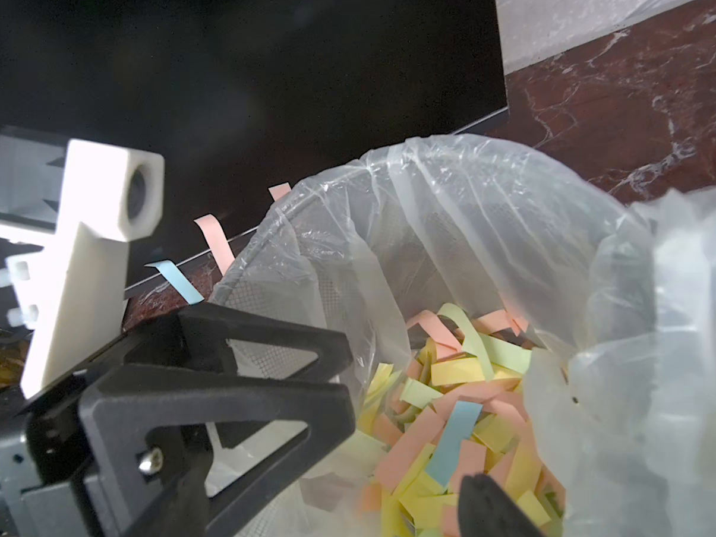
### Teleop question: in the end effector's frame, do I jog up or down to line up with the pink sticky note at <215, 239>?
down

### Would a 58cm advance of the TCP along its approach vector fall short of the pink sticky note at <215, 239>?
no

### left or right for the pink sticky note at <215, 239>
left

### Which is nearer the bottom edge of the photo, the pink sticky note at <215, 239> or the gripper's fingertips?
the gripper's fingertips

